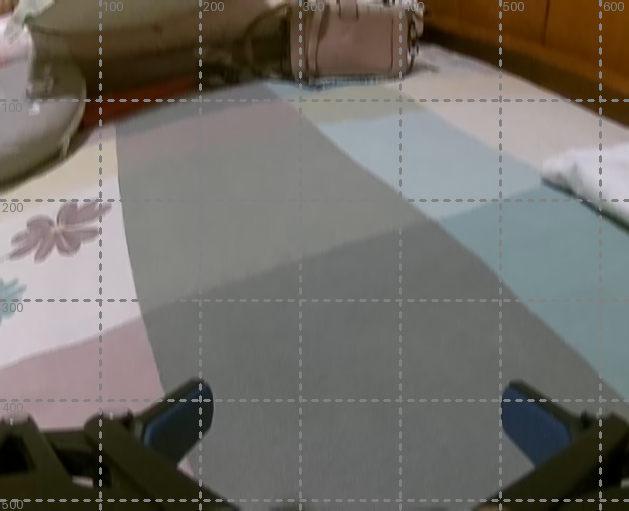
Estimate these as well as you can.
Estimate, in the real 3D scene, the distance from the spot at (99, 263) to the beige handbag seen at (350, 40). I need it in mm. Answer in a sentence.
It's about 563 millimetres.
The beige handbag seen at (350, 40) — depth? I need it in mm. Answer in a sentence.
Its depth is about 713 millimetres.
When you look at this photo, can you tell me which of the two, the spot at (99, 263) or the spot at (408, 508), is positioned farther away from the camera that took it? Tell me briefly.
Probably the spot at (99, 263).
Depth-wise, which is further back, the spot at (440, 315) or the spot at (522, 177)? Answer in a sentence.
The spot at (522, 177) is farther.
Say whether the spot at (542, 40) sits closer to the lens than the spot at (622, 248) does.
Nope.
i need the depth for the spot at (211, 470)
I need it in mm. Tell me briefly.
Approximately 208 millimetres.
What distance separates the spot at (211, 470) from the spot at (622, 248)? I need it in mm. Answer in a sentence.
That's roughly 366 millimetres.
